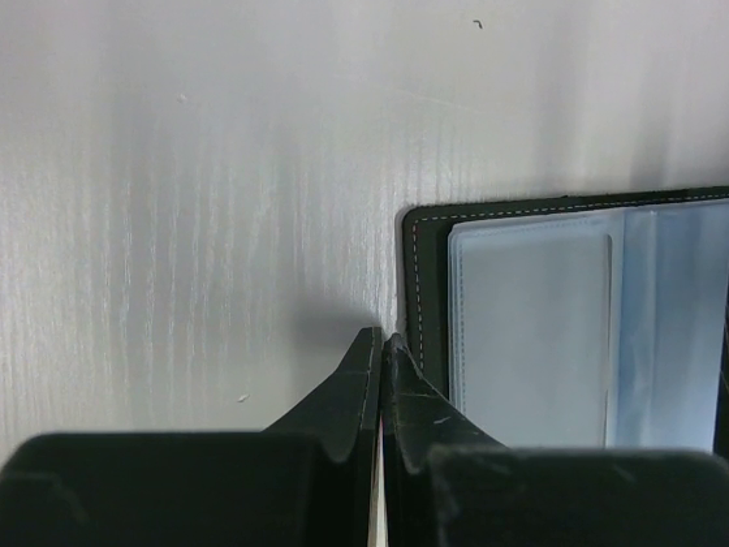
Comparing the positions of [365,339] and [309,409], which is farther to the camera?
[365,339]

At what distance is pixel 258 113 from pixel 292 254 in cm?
3.7

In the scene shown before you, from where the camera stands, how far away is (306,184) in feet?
0.451

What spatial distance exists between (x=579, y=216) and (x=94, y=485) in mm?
156

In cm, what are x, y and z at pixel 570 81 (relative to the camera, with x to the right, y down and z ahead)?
(6.3, -5.9, 15.4)

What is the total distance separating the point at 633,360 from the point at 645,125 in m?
0.078

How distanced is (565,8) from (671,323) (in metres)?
0.107

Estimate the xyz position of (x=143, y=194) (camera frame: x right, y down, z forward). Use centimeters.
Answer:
(-5.5, -2.0, 12.7)

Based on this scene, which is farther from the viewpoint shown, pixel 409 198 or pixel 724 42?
pixel 724 42

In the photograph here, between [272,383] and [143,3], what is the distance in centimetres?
10.1

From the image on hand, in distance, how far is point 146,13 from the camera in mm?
121

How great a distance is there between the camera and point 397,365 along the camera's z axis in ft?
0.369

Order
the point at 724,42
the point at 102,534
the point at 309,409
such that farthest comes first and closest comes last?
1. the point at 724,42
2. the point at 309,409
3. the point at 102,534

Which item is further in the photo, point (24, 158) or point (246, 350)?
point (246, 350)

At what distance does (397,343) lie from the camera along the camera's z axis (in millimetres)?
133

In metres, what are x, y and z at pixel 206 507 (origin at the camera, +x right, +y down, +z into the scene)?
(-0.010, 0.014, 0.031)

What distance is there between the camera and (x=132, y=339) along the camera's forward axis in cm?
13.2

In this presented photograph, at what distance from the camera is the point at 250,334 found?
0.140m

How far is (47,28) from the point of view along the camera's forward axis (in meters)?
0.116

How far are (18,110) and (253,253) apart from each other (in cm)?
6.2

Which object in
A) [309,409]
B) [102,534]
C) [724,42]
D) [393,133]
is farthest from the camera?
[724,42]

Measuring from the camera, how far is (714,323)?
169 millimetres

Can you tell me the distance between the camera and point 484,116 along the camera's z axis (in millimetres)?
148
